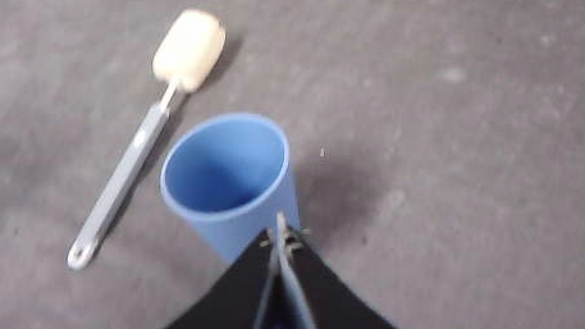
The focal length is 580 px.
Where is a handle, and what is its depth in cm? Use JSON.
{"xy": [128, 169], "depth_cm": 51.1}
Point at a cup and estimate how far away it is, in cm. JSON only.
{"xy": [227, 179], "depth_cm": 41.1}
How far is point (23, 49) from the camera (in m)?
0.685
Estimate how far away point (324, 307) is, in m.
0.093
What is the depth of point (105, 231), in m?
0.481
